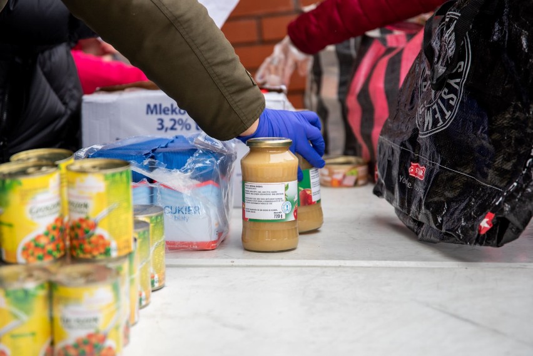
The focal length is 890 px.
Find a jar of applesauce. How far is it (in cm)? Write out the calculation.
Position in the image: (269, 196)
Opposite edges: (269, 137), (269, 251)
Size in pixels = 251 - 137 = 114 px
Physical size ≈ 16.8 cm
Distance from the camera = focal length * physical size / size in pixels = 890 * 16.8 / 114 = 131.2 cm
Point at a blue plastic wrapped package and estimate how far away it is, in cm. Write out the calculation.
Position in the image: (180, 183)
Opposite edges: (124, 139), (229, 226)
Size in pixels = sqrt((229 - 124)^2 + (226 - 139)^2) = 136 px
Physical size ≈ 20.7 cm
Distance from the camera = focal length * physical size / size in pixels = 890 * 20.7 / 136 = 135.5 cm
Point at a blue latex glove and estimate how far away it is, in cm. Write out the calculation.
Position in the image: (294, 131)
Opposite edges: (259, 116), (324, 148)
Size in pixels = sqrt((324 - 259)^2 + (148 - 116)^2) = 72 px
Physical size ≈ 11.6 cm
Distance from the camera = focal length * physical size / size in pixels = 890 * 11.6 / 72 = 143.4 cm
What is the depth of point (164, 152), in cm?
135.3
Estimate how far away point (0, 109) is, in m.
1.658
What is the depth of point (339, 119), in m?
2.089
